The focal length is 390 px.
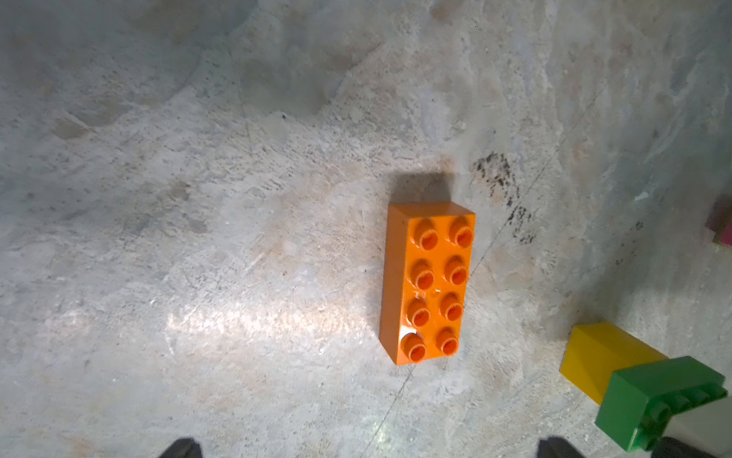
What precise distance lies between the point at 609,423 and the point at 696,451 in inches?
1.47

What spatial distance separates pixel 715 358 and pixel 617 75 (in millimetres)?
272

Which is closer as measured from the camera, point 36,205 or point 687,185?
point 36,205

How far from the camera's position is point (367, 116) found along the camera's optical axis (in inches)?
5.95

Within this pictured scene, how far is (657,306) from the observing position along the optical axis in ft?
0.873

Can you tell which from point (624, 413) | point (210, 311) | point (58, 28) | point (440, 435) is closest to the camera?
point (58, 28)

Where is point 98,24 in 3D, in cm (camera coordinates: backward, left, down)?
(-11.4, 7.7, -5.5)

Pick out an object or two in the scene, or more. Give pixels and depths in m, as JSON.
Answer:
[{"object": "oblong orange brick", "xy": [428, 292], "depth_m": 0.160}]

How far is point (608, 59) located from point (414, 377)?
0.174m

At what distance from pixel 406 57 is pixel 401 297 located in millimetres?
88

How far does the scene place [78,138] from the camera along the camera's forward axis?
4.72 inches

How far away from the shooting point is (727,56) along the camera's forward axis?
215 mm

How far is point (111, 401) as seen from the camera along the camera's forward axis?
0.148 meters

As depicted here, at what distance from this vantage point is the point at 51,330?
133mm

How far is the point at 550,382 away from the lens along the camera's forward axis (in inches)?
9.74

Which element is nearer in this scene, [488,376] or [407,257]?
[407,257]

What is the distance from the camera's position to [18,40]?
109mm

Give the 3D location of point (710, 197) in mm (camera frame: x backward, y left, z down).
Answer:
(-250, -222, -19)
